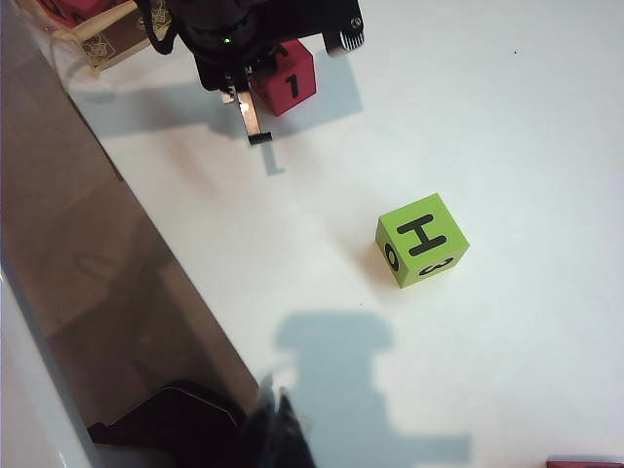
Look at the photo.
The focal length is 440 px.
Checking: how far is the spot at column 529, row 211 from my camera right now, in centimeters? Roughly 39.5 cm.
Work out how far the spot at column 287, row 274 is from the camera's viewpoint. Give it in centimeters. Roughly 38.7 cm.
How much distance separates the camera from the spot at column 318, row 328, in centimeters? Roughly 36.7 cm.
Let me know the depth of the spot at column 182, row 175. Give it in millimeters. Roughly 433 mm.
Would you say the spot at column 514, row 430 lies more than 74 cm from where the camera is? No.
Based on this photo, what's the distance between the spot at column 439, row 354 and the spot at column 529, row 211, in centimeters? Roughly 15.3 cm.
